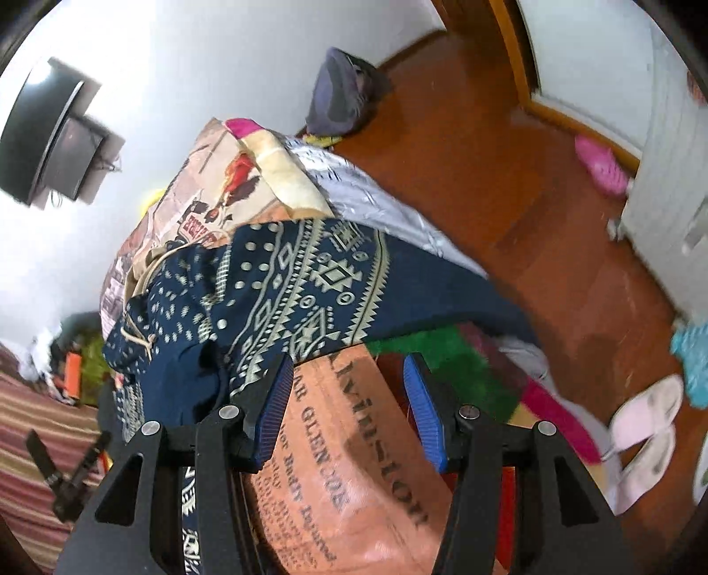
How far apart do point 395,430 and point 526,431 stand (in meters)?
0.067

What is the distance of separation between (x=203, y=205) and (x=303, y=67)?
3.690ft

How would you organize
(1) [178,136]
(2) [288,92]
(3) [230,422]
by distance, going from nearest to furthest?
1. (3) [230,422]
2. (1) [178,136]
3. (2) [288,92]

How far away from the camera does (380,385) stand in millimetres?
135

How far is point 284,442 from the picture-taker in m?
0.140

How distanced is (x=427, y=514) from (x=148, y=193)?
1630 mm

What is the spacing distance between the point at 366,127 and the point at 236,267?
3.896 feet

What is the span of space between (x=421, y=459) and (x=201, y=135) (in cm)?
83.0

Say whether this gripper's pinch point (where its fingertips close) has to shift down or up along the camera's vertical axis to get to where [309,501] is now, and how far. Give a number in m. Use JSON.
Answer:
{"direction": "down", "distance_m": 0.073}

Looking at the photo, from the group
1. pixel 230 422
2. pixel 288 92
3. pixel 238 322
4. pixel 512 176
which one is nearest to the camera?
pixel 230 422

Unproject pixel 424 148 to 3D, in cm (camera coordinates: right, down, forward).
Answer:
(29.7, -54.7, 89.6)

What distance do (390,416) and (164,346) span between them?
26.2 cm

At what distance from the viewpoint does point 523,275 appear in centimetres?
58.5

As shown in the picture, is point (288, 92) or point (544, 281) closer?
point (544, 281)

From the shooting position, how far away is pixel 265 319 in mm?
203

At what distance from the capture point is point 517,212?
634mm

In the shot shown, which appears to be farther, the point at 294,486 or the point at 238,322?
the point at 238,322

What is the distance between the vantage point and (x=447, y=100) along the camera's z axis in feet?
2.992

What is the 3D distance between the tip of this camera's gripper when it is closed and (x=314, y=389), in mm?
33

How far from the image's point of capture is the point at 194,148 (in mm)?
584

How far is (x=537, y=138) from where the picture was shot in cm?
64.0

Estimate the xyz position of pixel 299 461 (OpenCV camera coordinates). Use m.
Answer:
(-0.025, 0.092, 0.128)

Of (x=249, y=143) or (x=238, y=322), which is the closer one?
(x=238, y=322)

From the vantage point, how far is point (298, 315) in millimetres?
189

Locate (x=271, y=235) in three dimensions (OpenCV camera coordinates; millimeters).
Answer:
(-68, -53, 240)

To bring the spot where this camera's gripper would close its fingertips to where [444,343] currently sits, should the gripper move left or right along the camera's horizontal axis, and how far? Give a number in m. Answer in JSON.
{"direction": "right", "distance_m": 0.057}

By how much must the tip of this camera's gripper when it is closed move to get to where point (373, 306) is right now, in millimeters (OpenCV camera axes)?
(17, -28, 45)
